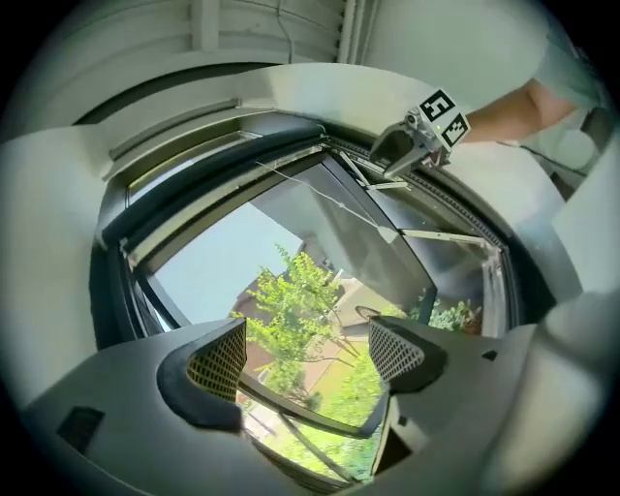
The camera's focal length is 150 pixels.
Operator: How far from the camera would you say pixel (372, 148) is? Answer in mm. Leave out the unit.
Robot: 265
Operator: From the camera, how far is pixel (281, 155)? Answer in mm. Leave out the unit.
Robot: 376
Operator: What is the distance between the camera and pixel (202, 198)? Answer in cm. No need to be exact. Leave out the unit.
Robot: 27
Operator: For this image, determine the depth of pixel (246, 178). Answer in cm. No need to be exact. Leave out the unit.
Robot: 33
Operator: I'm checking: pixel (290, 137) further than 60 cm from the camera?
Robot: nope
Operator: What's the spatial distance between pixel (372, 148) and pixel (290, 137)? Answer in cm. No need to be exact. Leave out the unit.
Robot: 25
